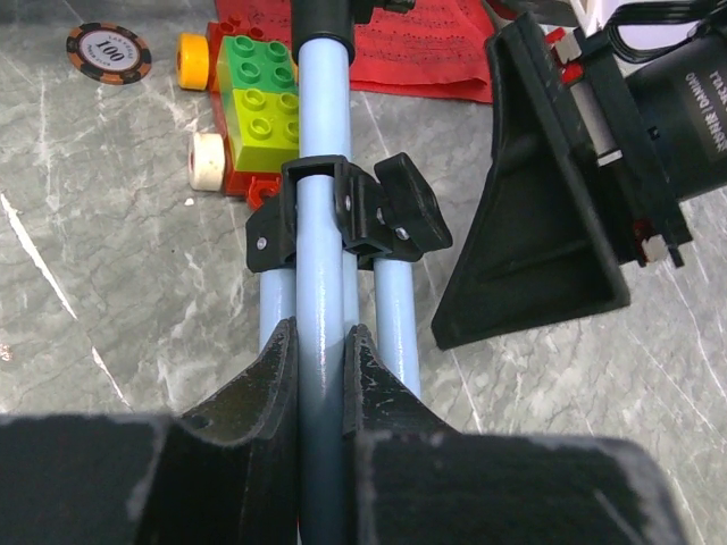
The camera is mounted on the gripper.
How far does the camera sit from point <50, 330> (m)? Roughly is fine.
Depth: 0.19 m.

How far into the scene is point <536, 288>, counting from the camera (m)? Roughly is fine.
Around 0.18 m.

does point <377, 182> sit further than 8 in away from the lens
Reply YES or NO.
NO

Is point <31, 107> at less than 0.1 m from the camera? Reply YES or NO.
NO

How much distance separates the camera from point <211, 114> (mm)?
262 mm or so.

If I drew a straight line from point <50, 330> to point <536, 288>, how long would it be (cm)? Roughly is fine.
~19 cm

